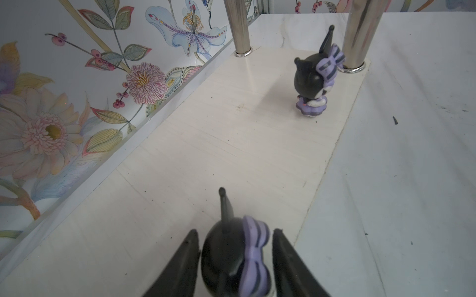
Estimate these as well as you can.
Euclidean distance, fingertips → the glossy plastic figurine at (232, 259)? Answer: Close to 0.8 in.
